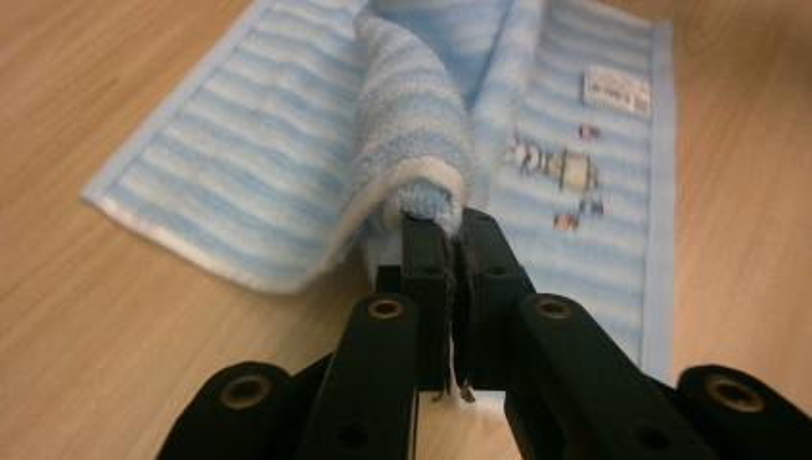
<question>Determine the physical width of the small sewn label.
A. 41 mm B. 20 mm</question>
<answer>A</answer>
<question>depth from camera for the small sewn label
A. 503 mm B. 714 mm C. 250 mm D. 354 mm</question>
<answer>C</answer>
